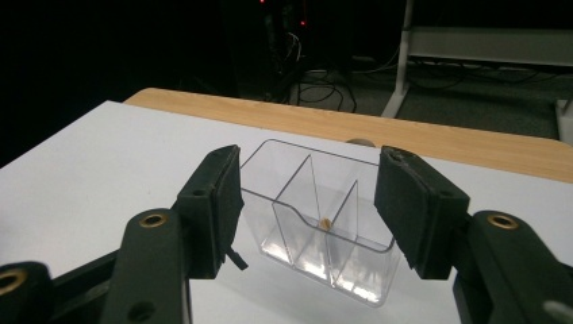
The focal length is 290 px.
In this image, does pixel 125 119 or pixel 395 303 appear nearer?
pixel 395 303

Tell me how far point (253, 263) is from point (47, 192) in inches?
13.90

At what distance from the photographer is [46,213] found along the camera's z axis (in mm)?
393

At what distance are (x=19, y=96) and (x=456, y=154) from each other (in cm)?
130.2

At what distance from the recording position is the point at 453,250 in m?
0.07

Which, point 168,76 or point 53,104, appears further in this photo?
point 168,76

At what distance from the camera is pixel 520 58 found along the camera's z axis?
4.103ft

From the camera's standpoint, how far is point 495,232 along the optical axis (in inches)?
2.55

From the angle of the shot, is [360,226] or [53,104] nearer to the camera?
[360,226]

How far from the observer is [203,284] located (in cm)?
28.0

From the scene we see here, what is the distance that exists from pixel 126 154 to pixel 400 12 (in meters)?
1.75

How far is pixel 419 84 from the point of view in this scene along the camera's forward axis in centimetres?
172.5

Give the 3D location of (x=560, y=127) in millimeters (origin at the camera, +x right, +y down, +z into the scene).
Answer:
(1194, -153, 1264)

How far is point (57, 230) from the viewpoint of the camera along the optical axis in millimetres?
367

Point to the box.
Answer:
(318, 218)

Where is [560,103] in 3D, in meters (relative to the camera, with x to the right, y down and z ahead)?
(1.285, -0.279, 1.361)

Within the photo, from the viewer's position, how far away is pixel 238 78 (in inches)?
63.10

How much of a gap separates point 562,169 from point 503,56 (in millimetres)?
1239
